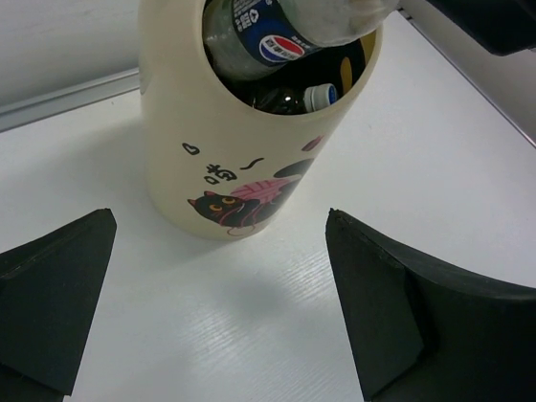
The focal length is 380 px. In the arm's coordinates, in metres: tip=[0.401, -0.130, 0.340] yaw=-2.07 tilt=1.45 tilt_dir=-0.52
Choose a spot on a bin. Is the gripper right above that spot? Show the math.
Bin: pixel (226, 162)
Going straight down, the gripper lands at: (186, 346)
Error right in the picture ≈ 0.020 m
Error up in the picture ≈ 0.117 m
Picture right, in the arm's axes = (cos(yaw), sin(yaw)) = (cos(-2.07), sin(-2.07)) = (-0.479, -0.878)
Picture up, in the arm's axes = (-sin(yaw), cos(yaw)) = (0.878, -0.479)
Move = error right × picture right + error up × picture up = 0.020 × (-0.479, -0.878) + 0.117 × (0.878, -0.479) = (0.093, -0.074) m
Goal = tip + move = (0.401, -0.130) + (0.093, -0.074) = (0.494, -0.204) m
Distance to move = √(0.093² + (-0.074)²) = 0.119 m
Lined up (within 0.02 m)? 0.119 ≥ 0.02, so no
